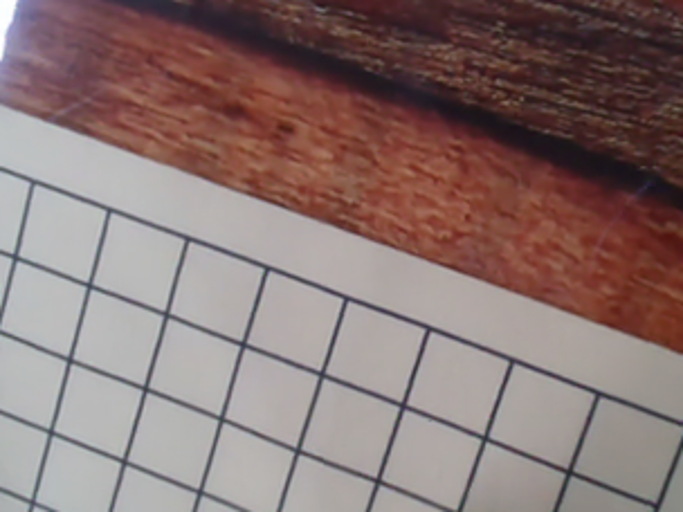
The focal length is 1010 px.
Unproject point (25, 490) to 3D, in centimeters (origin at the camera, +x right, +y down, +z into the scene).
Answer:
(-9.1, 6.9, 30.6)

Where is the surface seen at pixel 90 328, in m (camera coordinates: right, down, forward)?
(-0.070, 0.021, 0.294)

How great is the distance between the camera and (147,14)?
0.279 m

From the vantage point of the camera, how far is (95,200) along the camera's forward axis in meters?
0.289

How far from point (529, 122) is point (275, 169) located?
6.9cm

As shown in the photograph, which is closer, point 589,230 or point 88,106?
point 589,230

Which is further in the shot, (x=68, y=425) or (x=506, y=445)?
(x=68, y=425)

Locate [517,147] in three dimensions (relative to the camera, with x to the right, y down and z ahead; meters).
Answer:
(0.045, -0.028, 0.255)

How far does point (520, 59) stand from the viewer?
0.252 m

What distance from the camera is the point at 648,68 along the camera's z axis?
243 millimetres

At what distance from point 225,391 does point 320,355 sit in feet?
0.097

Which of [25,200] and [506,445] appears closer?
[506,445]

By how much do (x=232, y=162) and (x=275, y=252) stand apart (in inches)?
1.05

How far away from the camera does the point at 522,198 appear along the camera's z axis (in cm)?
25.6

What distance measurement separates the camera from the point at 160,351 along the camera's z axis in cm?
28.9

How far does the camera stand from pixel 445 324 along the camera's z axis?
0.264 metres

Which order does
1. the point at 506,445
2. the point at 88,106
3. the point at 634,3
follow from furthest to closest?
the point at 88,106 → the point at 506,445 → the point at 634,3

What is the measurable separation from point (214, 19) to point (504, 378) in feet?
0.399

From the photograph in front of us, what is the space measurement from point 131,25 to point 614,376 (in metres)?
0.158

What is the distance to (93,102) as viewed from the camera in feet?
0.939

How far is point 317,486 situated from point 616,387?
0.086m

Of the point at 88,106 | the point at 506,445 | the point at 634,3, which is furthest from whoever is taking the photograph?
the point at 88,106

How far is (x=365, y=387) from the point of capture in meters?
0.273
